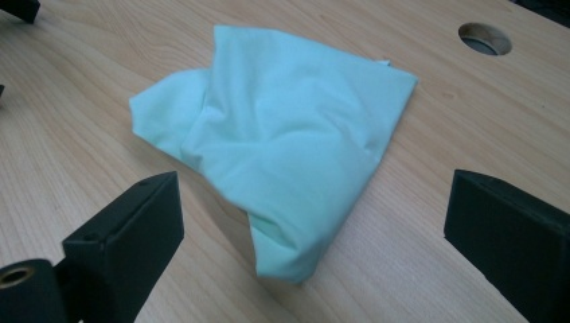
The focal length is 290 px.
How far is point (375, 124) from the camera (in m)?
0.191
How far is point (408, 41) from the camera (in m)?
0.269
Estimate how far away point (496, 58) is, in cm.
26.5
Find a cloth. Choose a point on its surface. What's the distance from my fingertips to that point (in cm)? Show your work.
Where the fingertips would meet: pixel (307, 178), depth ≈ 11.2 cm
Cloth: pixel (289, 141), depth ≈ 16.8 cm
Ahead = object depth - fingertip depth = 16.8 - 11.2 = 5.6 cm
Right of the fingertips ≈ -0.6 cm
Down from the fingertips ≈ -1.8 cm
Distance = √(ahead² + right² + down²) = √(5.6² + (-0.6)² + (-1.8)²) = 5.9 cm
